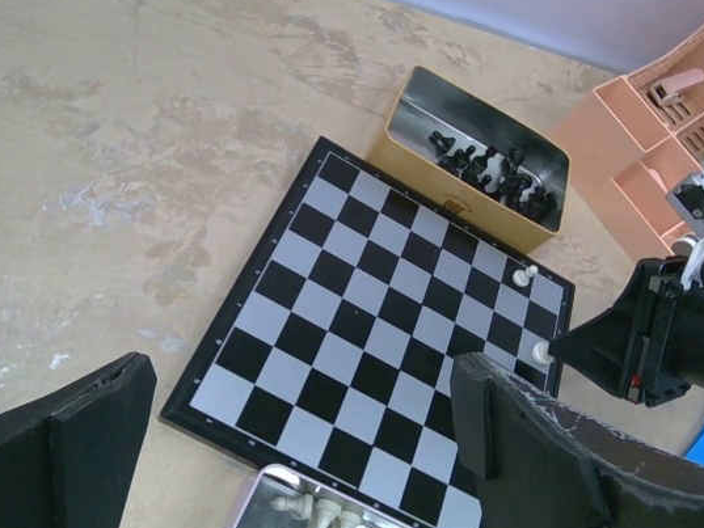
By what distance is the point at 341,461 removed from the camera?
38.6 cm

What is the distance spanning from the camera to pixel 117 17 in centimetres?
50.3

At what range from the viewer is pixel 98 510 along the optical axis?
4.36 inches

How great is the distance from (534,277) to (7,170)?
1.472ft

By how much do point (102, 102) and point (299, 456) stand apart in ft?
1.059

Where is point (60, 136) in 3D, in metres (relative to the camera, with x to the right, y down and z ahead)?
(-0.226, -0.098, 0.430)

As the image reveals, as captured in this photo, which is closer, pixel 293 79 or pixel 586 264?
pixel 293 79

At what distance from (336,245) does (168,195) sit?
139 mm

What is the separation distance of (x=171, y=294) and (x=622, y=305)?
1.057 ft

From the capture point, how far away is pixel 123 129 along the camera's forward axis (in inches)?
17.89

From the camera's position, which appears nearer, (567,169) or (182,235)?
(182,235)

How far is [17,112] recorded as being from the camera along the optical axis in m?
0.426

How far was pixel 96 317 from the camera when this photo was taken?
1.254ft

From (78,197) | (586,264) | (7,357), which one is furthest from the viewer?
(586,264)

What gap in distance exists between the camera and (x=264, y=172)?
48.9 cm

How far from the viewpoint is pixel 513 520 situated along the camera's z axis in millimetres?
106

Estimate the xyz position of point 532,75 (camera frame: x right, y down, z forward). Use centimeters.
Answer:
(22.5, -23.5, 70.7)

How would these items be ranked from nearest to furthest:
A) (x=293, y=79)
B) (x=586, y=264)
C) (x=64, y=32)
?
(x=64, y=32)
(x=293, y=79)
(x=586, y=264)

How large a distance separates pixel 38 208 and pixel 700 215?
17.56 inches

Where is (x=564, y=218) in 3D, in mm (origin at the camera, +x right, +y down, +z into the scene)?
(228, -49, 609)

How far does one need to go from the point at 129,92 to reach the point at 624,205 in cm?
50.1

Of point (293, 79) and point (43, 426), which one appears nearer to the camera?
point (43, 426)

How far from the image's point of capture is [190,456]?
0.366 metres
